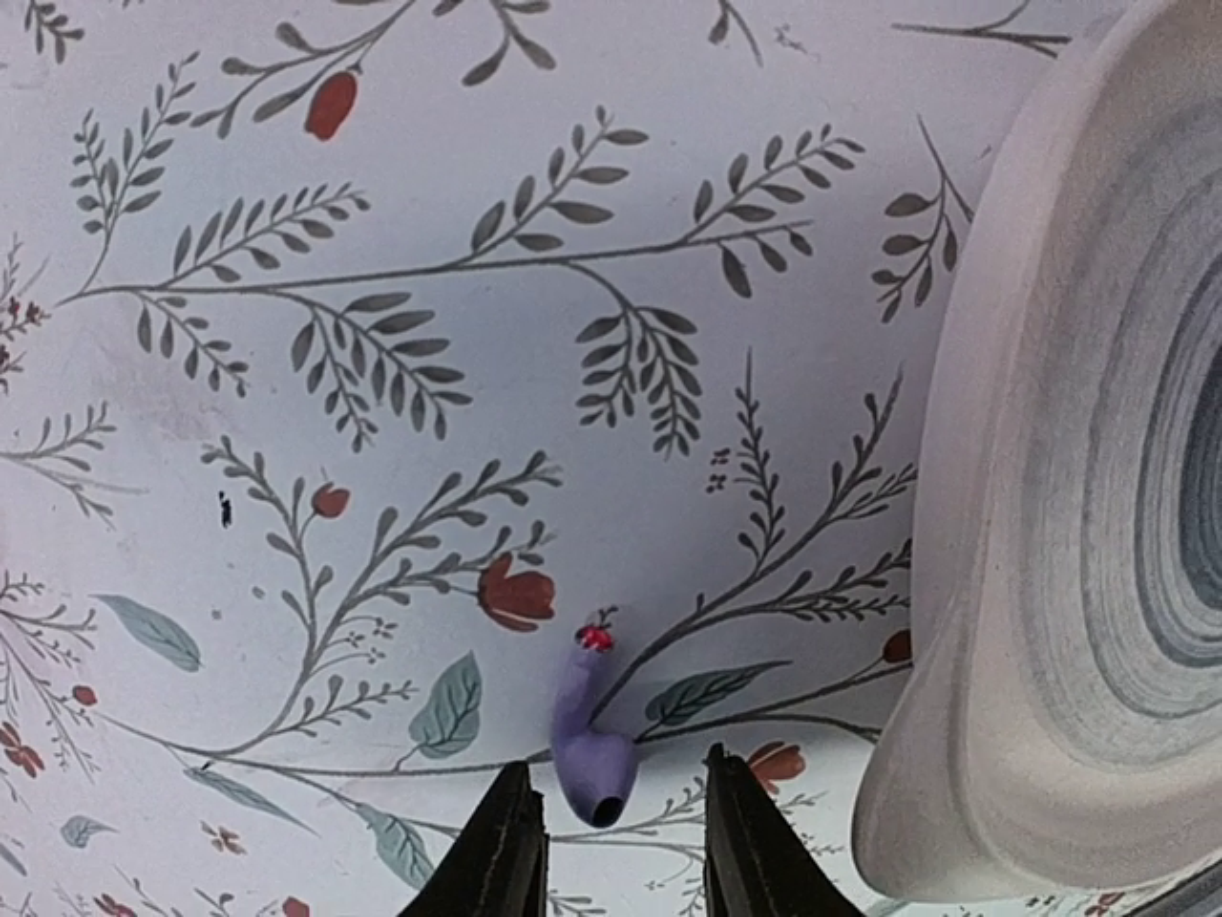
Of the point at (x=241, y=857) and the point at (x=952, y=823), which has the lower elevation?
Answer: the point at (x=241, y=857)
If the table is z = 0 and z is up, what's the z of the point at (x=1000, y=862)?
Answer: 2.7 centimetres
